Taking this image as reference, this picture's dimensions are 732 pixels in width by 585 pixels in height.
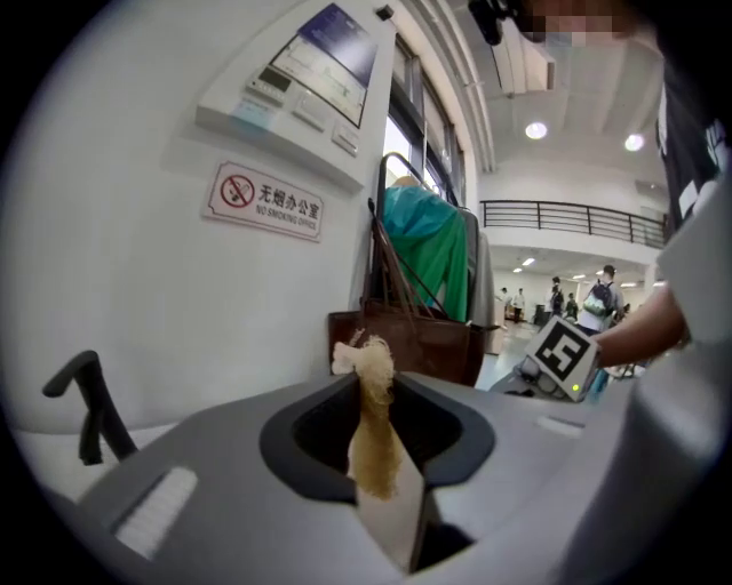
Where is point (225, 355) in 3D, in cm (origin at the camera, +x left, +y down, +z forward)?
(27.1, 12.7, 26.1)

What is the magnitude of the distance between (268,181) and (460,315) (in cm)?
62.4

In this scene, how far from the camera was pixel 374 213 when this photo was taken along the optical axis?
47.3 cm

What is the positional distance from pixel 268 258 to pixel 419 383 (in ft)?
1.131

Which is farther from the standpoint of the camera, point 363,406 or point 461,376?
point 461,376

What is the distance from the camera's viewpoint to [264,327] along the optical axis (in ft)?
1.063

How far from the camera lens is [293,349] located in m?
0.380

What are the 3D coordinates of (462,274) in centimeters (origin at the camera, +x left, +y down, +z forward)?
(-30.4, -4.7, 51.5)

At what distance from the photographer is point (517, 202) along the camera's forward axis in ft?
10.425

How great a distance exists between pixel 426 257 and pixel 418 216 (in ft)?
0.463

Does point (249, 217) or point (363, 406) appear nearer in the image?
point (363, 406)

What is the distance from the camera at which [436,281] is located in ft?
1.815

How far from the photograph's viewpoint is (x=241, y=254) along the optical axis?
274 millimetres

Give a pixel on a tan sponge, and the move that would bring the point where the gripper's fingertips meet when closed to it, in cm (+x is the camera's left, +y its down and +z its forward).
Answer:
(370, 394), offset (0.7, 1.5, -0.9)

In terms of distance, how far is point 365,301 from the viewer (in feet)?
1.548

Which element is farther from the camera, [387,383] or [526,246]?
[526,246]

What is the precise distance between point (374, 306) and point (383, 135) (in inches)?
23.44

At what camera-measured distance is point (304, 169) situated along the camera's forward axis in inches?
13.47
